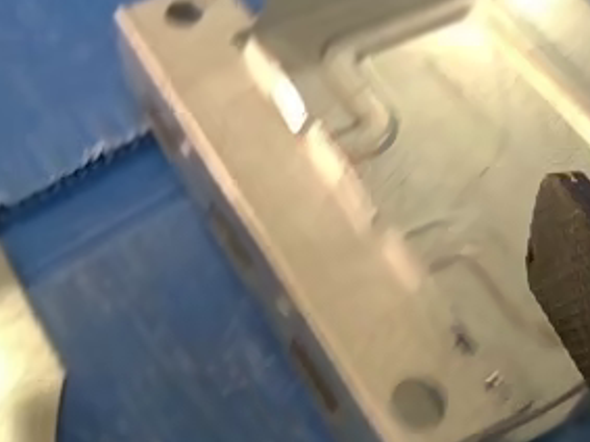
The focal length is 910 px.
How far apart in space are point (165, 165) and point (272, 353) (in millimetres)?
50

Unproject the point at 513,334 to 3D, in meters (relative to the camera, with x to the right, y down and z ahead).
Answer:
(0.040, 0.021, 0.176)

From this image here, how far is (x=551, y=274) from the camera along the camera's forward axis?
0.524ft

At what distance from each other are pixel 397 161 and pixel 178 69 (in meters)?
0.052

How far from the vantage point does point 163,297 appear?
180 mm

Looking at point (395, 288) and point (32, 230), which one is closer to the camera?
point (395, 288)

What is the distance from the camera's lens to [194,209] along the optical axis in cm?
19.1

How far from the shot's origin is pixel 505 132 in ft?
0.664

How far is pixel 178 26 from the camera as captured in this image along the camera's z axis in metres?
0.181

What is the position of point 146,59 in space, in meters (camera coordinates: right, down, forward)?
(-0.030, -0.032, 0.177)

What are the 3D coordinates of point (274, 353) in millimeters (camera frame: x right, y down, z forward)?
(-4, 25, 174)

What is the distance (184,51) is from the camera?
0.178 m

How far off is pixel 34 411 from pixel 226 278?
0.045m

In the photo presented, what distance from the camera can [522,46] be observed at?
0.215 meters

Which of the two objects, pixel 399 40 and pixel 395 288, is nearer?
pixel 395 288

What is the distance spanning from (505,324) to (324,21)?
0.079 meters

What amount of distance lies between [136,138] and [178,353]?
0.053 metres

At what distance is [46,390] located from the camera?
6.58 inches

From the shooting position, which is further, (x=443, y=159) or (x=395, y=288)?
(x=443, y=159)

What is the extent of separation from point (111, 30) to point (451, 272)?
102mm

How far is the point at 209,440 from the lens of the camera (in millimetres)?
164
